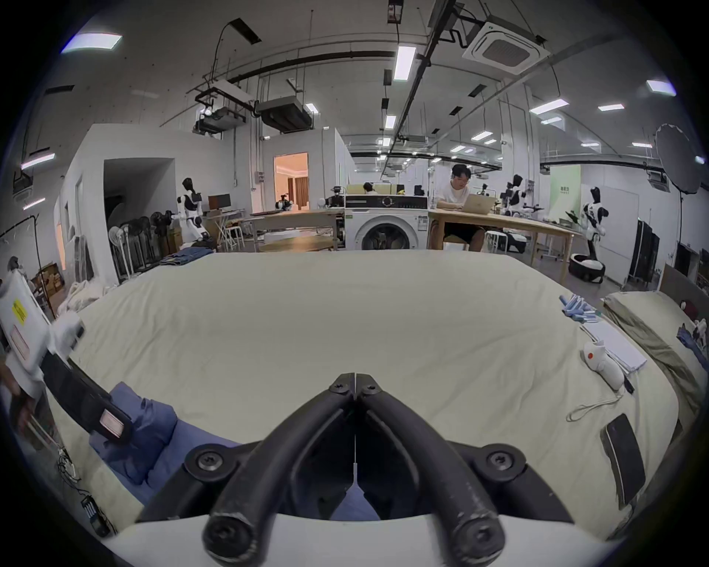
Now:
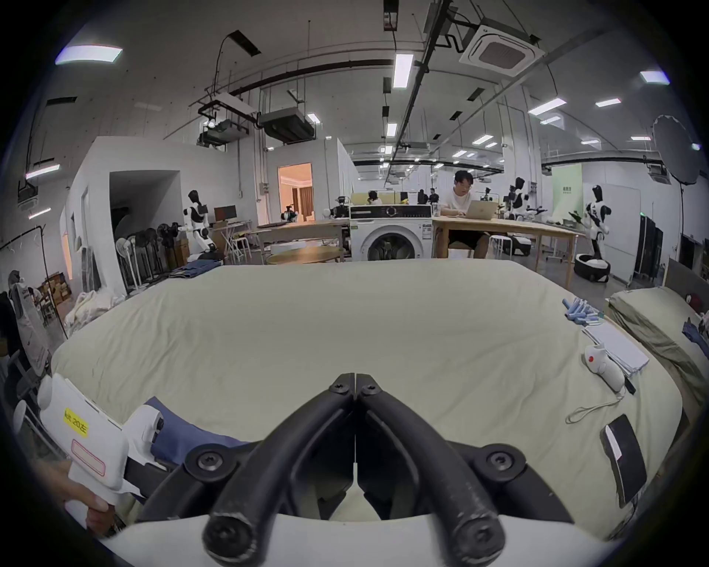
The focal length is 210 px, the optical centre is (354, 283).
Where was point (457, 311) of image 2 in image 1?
[453, 303]
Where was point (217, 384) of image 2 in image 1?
[202, 374]
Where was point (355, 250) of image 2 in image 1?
[349, 240]
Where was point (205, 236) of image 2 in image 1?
[198, 224]
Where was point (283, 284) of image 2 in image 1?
[275, 272]
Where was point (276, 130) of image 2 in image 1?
[274, 118]
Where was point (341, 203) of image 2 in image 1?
[337, 193]
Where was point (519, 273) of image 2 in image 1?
[516, 268]
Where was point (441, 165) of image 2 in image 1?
[439, 159]
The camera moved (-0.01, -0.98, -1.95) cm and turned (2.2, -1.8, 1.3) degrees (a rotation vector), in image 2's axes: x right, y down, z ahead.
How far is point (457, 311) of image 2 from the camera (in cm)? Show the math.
Match in image 1: (453, 303)
Lens distortion: too large to triangulate
Depth: about 49.7 cm
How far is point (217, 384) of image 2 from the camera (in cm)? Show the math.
Match in image 1: (202, 374)
Lens distortion: too large to triangulate
Depth: about 28.6 cm
